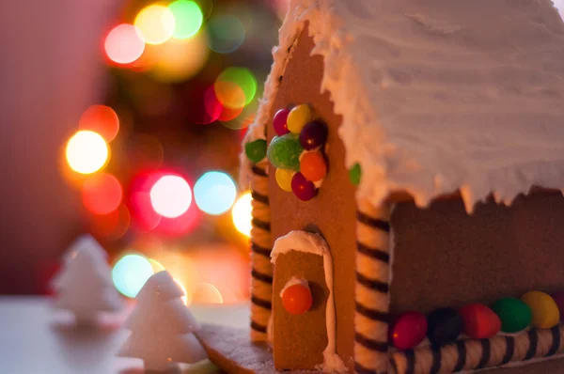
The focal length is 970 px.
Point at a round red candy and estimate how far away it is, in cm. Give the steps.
Location: (479, 321)
Endpoints: (459, 310), (497, 332)
Apparent span = √((497 − 459)² + (332 − 310)²) = 44 px
Actual span ≈ 1.6 cm
Depth = focal length × actual span ÷ apparent span = 970 × 1.6 ÷ 44 = 35.3 cm
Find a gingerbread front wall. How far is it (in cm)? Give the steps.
Location: (323, 205)
Endpoints: (304, 33), (349, 366)
Apparent span = √((349 − 304)² + (366 − 33)²) = 336 px
Actual span ≈ 12.0 cm
Depth = focal length × actual span ÷ apparent span = 970 × 12.0 ÷ 336 = 34.6 cm
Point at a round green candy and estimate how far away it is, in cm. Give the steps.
Location: (285, 151)
Endpoints: (285, 168), (287, 133)
Apparent span = √((287 − 285)² + (168 − 133)²) = 35 px
Actual span ≈ 1.3 cm
Depth = focal length × actual span ÷ apparent span = 970 × 1.3 ÷ 35 = 36.0 cm
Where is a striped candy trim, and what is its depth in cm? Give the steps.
Location: (261, 254)
Endpoints: (259, 162), (261, 340)
Apparent span = √((261 − 259)² + (340 − 162)²) = 178 px
Actual span ≈ 7.4 cm
Depth = focal length × actual span ÷ apparent span = 970 × 7.4 ÷ 178 = 40.3 cm
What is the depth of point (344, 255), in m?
0.340
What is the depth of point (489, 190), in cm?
31.6
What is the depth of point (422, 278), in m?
0.340
